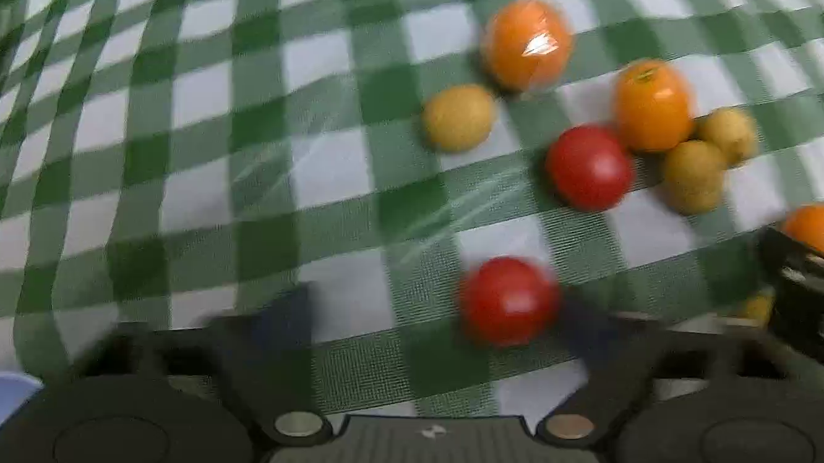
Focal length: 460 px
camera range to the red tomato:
0.14 meters
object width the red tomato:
0.03 meters
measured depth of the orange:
0.14 meters
